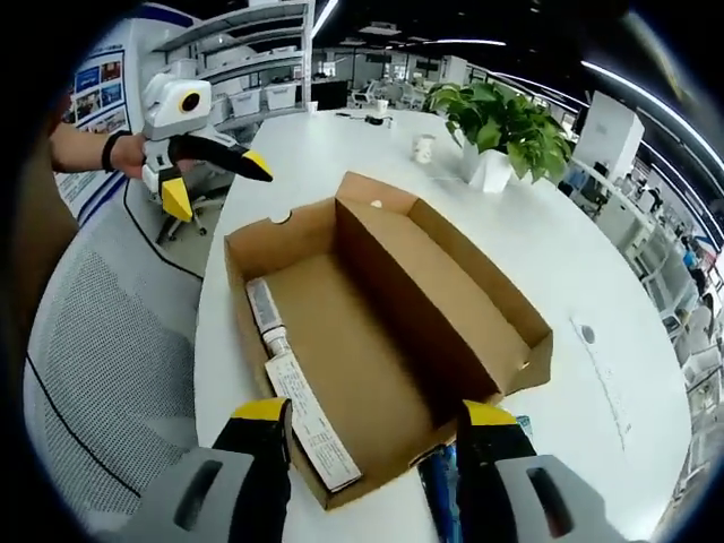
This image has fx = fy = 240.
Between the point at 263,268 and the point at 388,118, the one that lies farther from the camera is the point at 388,118.
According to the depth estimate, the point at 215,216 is 165.3 centimeters from the camera.
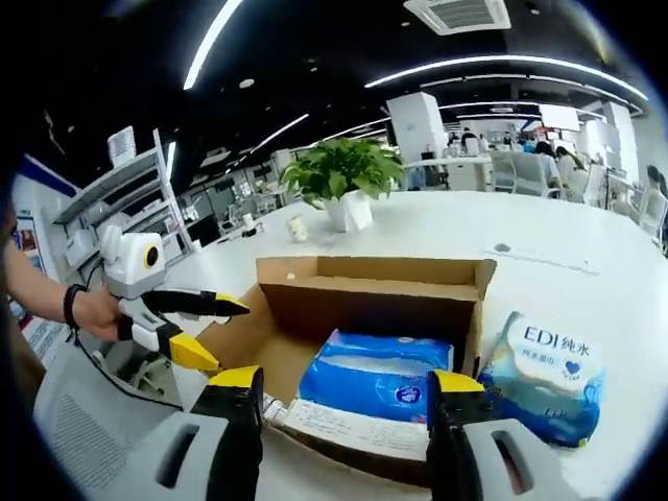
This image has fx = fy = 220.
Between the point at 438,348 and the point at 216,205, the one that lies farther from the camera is the point at 216,205.
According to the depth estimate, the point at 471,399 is 6.7 centimeters from the camera.
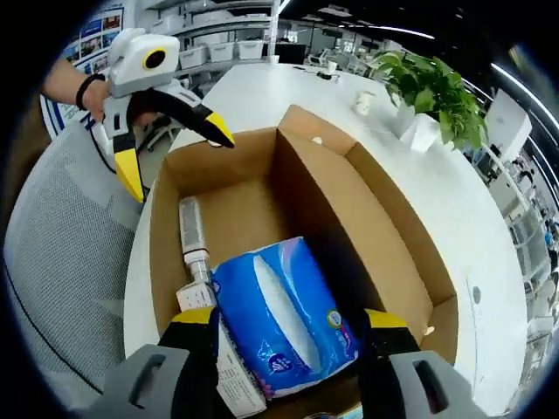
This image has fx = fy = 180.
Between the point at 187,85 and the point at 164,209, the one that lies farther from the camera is the point at 187,85.
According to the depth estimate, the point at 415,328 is 12.0 centimeters from the camera.
